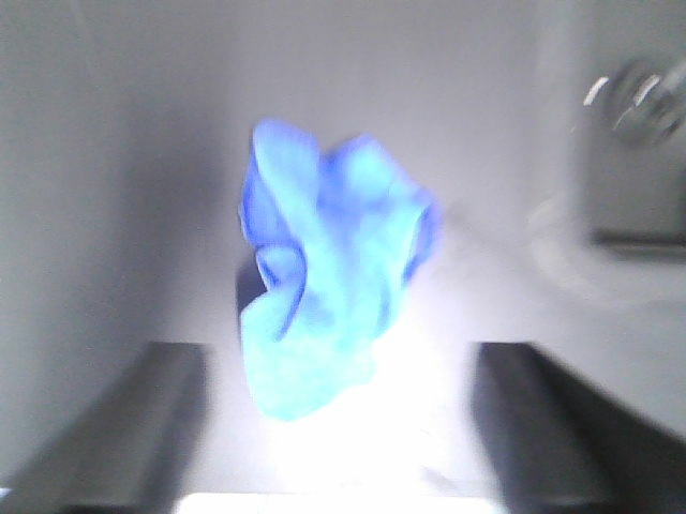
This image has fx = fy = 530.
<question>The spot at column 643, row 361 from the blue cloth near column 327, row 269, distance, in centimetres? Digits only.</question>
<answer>19.6</answer>
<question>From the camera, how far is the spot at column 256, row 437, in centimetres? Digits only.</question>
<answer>29.2</answer>
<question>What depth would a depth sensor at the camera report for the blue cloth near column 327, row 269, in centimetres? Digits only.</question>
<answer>27.6</answer>
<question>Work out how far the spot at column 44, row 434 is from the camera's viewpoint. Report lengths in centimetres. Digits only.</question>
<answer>27.7</answer>
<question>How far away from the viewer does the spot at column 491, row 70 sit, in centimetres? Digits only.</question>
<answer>30.8</answer>
